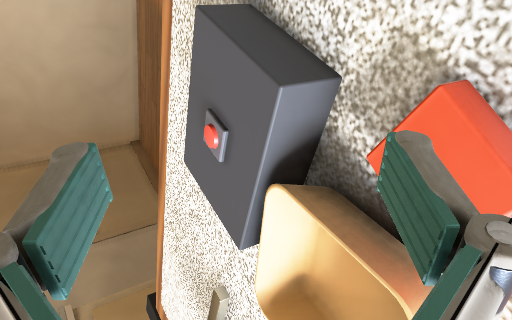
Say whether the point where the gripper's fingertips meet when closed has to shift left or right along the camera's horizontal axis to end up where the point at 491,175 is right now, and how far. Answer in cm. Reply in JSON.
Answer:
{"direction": "right", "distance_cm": 9.9}

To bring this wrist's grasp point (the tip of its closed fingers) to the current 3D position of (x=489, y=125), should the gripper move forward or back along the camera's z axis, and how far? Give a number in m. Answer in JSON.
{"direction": "forward", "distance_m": 0.026}

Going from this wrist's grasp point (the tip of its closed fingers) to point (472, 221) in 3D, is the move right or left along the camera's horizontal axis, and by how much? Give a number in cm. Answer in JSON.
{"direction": "right", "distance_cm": 5.7}

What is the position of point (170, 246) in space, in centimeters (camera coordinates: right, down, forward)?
(-15.5, 15.7, 70.4)

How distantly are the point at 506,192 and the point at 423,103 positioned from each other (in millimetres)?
50

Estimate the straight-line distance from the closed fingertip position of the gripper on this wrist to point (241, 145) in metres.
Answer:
0.14

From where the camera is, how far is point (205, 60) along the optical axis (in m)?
0.30

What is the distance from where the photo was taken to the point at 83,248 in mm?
116

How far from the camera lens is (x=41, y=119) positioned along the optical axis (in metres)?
3.13

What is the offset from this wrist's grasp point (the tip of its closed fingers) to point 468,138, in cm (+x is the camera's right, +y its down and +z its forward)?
(9.3, -1.0, 2.5)

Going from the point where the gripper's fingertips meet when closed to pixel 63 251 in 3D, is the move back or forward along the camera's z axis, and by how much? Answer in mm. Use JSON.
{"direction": "back", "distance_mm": 30}

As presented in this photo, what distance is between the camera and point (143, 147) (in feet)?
12.14

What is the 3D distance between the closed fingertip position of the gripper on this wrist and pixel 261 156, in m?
0.12

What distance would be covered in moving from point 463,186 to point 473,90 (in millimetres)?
43

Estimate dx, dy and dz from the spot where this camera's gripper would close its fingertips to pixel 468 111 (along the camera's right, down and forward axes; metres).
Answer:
(0.094, -0.022, 0.026)

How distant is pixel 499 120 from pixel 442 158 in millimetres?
28

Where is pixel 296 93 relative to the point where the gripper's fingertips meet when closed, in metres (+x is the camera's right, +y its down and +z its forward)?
(0.029, -0.041, 0.095)

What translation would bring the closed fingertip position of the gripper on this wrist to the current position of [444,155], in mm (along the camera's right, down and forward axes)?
(88, -4, 36)

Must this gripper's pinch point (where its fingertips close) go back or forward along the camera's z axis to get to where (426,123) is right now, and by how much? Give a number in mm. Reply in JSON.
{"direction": "forward", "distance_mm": 40}

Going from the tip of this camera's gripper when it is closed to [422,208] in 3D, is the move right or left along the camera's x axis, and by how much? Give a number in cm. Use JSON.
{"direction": "right", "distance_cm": 4.9}
